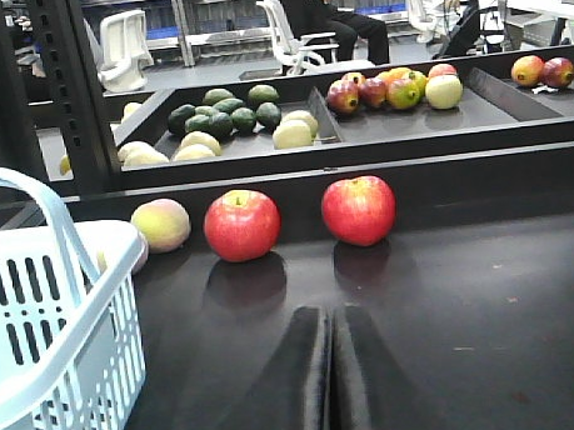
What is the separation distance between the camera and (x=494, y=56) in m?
1.585

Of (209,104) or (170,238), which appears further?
(209,104)

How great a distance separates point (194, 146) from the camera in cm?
107.4

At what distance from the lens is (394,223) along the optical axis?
863mm

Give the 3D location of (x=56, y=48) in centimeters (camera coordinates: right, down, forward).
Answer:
(-31.2, -22.8, 86.6)

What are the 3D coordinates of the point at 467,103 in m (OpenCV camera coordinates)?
(0.422, -0.264, 1.426)

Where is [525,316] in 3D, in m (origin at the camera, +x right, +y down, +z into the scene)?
(0.236, 0.101, 0.603)

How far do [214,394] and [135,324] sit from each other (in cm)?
9.4

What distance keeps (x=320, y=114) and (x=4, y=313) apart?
0.917 metres

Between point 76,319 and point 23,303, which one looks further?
point 23,303

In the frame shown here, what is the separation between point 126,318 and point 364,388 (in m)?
0.478

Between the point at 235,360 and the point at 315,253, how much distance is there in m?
0.238

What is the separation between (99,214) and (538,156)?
639 mm

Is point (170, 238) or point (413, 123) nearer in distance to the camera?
point (170, 238)

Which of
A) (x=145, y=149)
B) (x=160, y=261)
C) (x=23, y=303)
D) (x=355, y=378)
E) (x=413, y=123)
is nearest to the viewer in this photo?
(x=355, y=378)

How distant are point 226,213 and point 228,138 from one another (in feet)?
2.067

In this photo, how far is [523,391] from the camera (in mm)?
505

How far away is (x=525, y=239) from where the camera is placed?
0.761 m

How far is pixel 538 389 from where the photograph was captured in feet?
1.660

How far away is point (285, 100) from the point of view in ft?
5.445

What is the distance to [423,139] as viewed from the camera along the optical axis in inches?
38.50

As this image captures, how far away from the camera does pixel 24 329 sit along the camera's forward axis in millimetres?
611

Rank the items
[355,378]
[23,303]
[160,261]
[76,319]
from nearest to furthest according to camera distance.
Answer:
[355,378]
[76,319]
[23,303]
[160,261]
